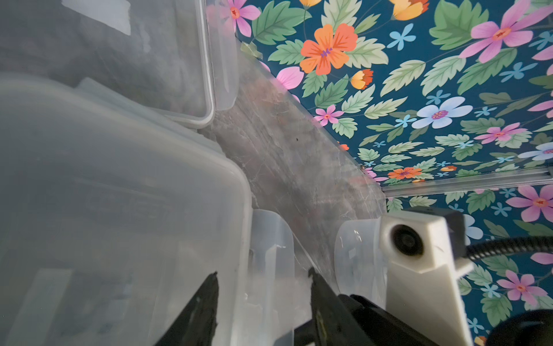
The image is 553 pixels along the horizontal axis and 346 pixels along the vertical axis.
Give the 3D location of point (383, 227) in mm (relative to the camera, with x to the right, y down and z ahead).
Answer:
(70, 30, 117)

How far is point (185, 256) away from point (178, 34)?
17.1 centimetres

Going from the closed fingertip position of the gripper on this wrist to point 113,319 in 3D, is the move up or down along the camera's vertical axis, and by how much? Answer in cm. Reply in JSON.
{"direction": "down", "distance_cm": 2.9}

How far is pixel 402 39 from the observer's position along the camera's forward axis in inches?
10.54

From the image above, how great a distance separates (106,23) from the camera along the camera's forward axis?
0.422 feet

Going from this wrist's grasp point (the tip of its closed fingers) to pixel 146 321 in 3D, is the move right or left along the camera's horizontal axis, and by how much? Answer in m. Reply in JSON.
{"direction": "left", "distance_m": 0.078}

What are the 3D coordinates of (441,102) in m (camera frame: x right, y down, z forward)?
(0.319, -0.123, 0.354)

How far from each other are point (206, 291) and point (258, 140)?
162 mm

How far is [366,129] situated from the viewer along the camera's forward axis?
43.1 centimetres

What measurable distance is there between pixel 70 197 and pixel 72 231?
0.017 meters

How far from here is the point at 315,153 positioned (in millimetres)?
308

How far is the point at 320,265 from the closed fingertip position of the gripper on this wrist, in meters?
0.200

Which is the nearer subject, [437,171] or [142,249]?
[142,249]

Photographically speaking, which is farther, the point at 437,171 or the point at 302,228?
the point at 437,171

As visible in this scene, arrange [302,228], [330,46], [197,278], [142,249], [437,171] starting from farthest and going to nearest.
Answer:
[437,171] → [330,46] → [302,228] → [197,278] → [142,249]

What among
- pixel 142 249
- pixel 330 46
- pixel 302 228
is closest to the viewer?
pixel 142 249

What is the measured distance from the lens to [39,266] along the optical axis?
0.096 m

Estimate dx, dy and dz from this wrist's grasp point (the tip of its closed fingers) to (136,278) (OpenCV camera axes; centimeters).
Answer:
(-8.4, 1.2, 2.8)

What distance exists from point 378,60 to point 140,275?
0.381 metres

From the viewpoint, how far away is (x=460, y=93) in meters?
0.332

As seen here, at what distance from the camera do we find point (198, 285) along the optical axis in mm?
149

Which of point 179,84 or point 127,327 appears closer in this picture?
point 127,327

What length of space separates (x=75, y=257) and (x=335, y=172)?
33.7cm

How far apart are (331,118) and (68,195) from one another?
0.406m

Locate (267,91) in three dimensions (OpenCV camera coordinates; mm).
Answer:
(-1, -99, 246)

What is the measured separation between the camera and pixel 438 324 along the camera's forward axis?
106 millimetres

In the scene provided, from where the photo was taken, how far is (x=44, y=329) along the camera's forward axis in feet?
0.311
